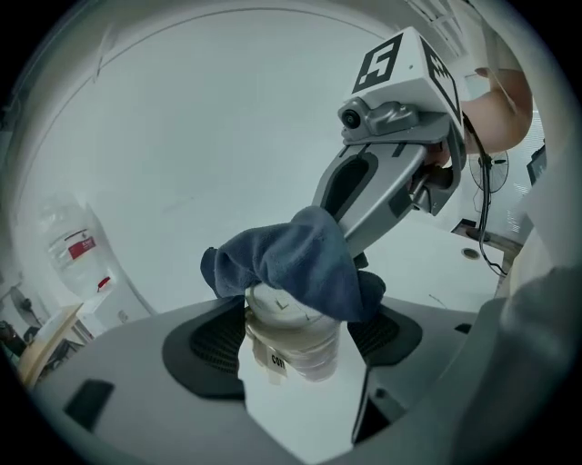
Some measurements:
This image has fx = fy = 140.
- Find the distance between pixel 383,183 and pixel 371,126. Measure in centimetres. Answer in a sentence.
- The vector from pixel 383,183 to pixel 371,126 has a length of 5.8 cm.
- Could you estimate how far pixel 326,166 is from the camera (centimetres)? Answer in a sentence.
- The estimated depth of pixel 326,166 from the camera is 57.3 cm.
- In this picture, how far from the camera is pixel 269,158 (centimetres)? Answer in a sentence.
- Relative to the camera, pixel 269,158 sits at a depth of 50.6 cm.
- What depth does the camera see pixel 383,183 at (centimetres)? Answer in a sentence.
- The estimated depth of pixel 383,183 from the camera is 6.8 cm.
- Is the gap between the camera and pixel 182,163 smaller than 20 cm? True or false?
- False.
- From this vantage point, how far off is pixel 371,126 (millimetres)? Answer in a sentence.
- The z-distance from the camera to pixel 371,126 is 84 mm.
